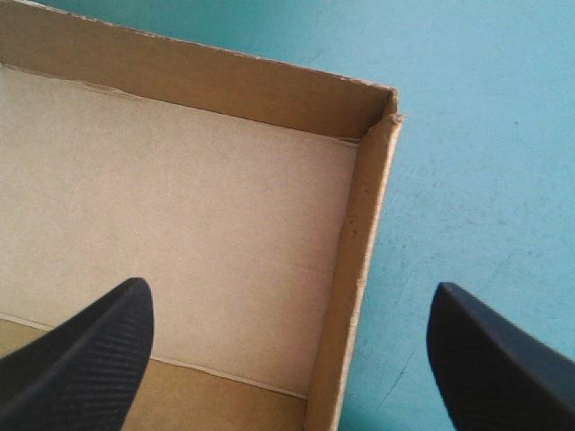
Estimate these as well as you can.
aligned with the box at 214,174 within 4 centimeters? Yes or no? no
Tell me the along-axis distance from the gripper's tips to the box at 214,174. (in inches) 7.6 inches
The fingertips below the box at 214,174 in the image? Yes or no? yes
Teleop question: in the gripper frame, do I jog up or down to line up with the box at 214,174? down
